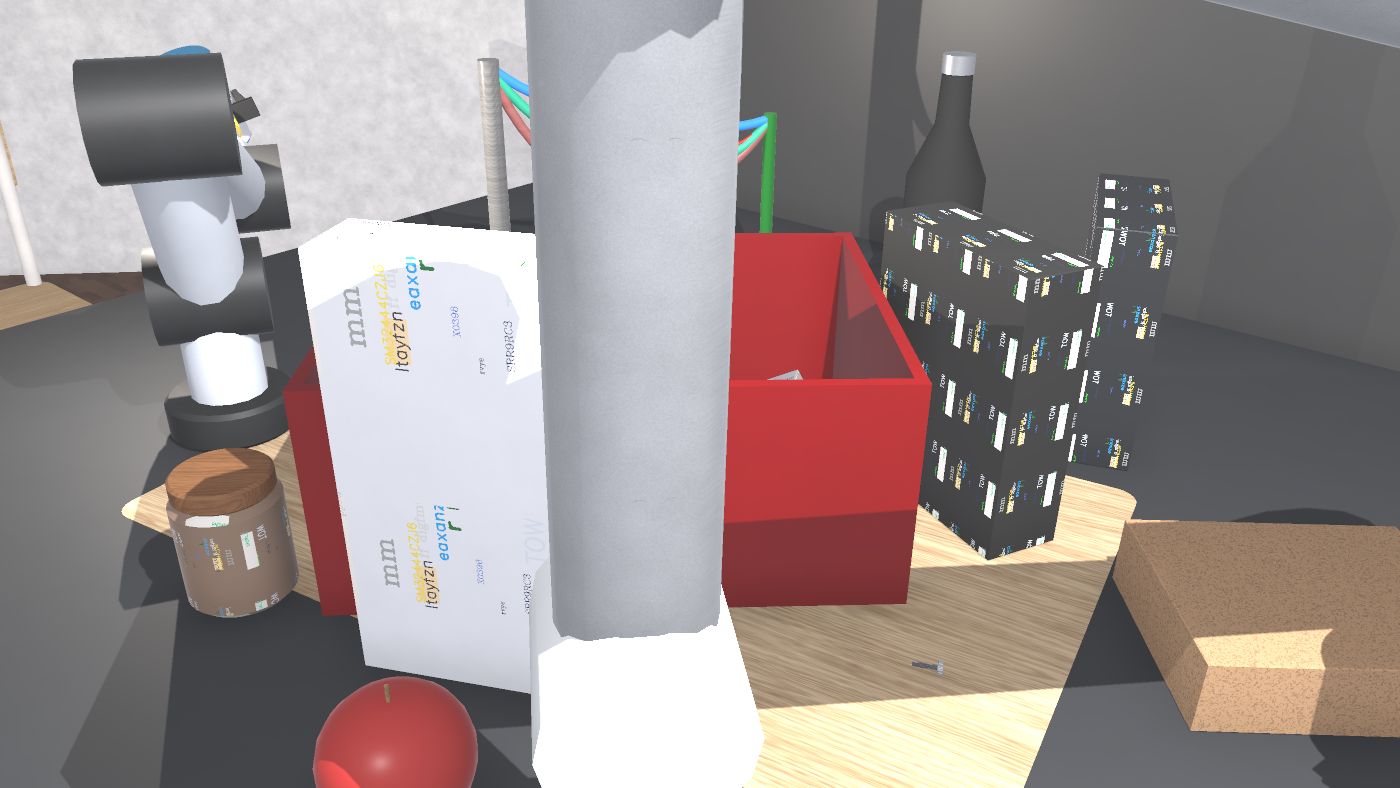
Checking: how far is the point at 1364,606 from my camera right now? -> 680 millimeters
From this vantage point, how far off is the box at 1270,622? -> 665 millimeters
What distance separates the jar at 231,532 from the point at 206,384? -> 274 millimeters
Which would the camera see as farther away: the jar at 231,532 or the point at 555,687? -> the jar at 231,532
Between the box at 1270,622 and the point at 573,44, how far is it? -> 579 millimeters
